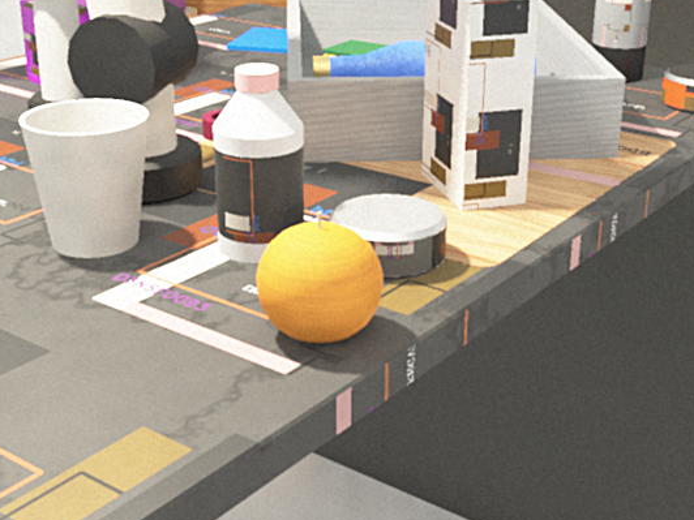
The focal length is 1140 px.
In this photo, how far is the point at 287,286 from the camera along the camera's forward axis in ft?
2.204

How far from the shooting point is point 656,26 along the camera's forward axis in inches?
58.48

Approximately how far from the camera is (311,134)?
1018 millimetres

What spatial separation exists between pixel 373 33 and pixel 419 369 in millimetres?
735

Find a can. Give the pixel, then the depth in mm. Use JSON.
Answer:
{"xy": [398, 232], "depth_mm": 782}

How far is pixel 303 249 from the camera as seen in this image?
675 millimetres

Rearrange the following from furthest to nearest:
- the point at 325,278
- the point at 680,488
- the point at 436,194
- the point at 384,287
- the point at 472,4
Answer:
the point at 680,488 → the point at 436,194 → the point at 472,4 → the point at 384,287 → the point at 325,278

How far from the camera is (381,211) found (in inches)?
32.22

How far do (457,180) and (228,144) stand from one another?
0.213m

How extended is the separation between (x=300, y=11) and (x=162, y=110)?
0.478 metres

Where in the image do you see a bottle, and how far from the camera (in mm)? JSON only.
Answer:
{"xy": [257, 166], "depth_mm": 791}

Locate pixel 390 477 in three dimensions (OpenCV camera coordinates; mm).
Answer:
(79, 393, 2060)

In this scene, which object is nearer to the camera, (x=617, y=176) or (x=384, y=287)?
(x=384, y=287)

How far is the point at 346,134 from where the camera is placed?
1019 mm

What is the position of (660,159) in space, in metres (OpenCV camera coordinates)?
(0.287, -0.092, 1.039)

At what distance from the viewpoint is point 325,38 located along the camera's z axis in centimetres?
137.3

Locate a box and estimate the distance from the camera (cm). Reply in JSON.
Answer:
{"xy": [479, 91], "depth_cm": 88.0}

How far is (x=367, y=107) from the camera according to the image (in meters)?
1.010

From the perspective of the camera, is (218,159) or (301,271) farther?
(218,159)

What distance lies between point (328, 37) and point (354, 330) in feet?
2.457
